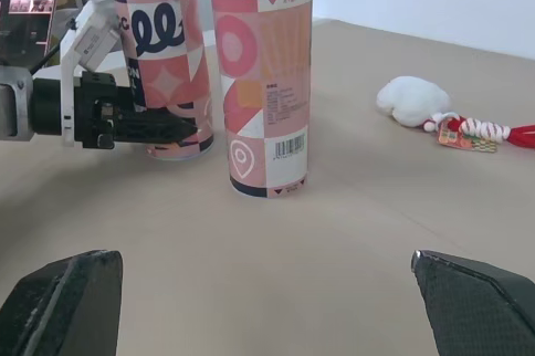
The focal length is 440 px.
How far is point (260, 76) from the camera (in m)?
0.301
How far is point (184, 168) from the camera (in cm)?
40.4
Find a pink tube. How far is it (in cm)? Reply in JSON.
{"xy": [262, 13], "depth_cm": 27.8}
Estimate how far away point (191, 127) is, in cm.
40.7
